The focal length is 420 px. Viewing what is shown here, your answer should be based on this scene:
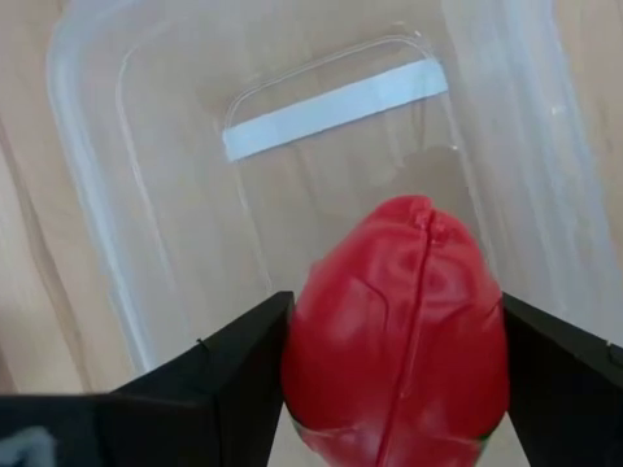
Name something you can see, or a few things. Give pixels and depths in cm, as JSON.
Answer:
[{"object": "smooth red toy strawberry", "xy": [397, 331], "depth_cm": 7.3}]

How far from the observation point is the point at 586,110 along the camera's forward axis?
0.401 feet

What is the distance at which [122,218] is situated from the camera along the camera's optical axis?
0.179 m

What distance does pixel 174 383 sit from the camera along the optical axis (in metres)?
0.062

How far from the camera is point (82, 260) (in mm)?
188

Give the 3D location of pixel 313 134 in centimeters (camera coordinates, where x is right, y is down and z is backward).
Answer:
(0.1, -3.5, -14.9)

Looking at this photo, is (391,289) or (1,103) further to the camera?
(1,103)

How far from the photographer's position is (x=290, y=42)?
14.8 cm

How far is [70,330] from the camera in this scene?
19.5cm

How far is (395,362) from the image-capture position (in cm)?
7.3

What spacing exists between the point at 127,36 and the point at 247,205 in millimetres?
81

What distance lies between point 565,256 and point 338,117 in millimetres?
88

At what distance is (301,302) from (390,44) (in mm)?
96

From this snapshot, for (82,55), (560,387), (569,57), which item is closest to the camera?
(560,387)

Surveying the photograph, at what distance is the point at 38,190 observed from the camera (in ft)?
0.625

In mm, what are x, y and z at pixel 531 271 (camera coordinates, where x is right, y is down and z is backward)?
(73, 13, -133)

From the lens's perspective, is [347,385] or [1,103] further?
[1,103]

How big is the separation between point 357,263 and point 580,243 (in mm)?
91
